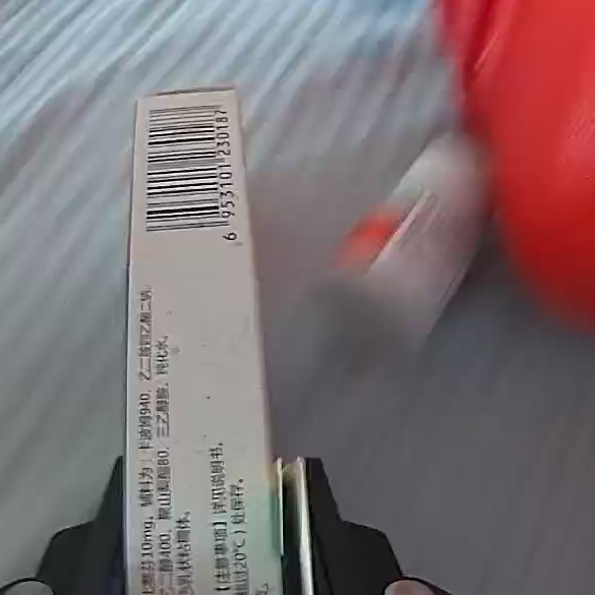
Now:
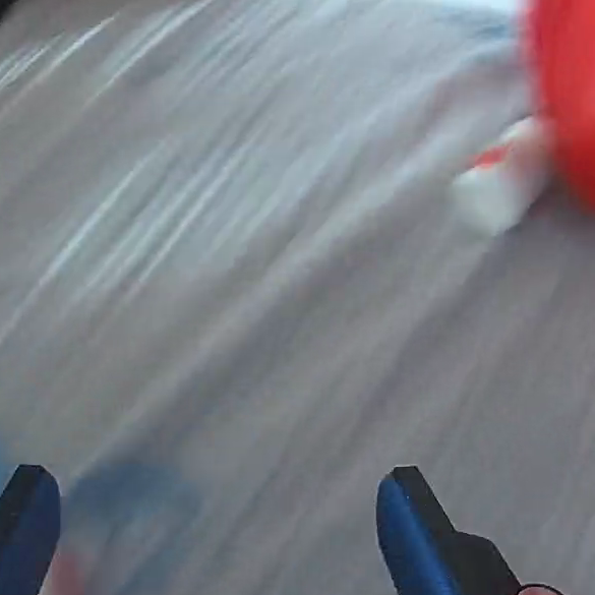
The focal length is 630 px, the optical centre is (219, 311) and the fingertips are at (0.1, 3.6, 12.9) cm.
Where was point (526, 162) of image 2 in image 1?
[441, 233]
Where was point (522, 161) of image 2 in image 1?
[435, 233]
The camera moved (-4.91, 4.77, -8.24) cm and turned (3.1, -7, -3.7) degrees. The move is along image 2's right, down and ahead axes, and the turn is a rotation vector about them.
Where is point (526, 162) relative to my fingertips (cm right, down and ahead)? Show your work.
Match in image 1: (441, 233)
Lens distortion: too large to triangulate
Estimated depth ~ 21.2 cm
Right of the camera ~ 11.6 cm
Down from the camera ~ -5.6 cm
Offset = (right, down, depth) - fingertips = (11.6, -5.6, 21.2) - (0.1, 3.6, 12.9) = (11.5, -9.2, 8.3) cm
If I closed now, would that point be between the fingertips? no
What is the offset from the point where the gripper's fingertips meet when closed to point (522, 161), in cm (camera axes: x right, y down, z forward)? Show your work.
Match in image 1: (435, 233)
Lens distortion: too large to triangulate
Estimated depth ~ 21.2 cm
Right of the camera ~ 11.4 cm
Down from the camera ~ -5.7 cm
Offset = (right, down, depth) - fingertips = (11.4, -5.7, 21.2) - (0.1, 3.6, 12.9) = (11.3, -9.3, 8.3) cm
If I closed now, would that point be between the fingertips? no
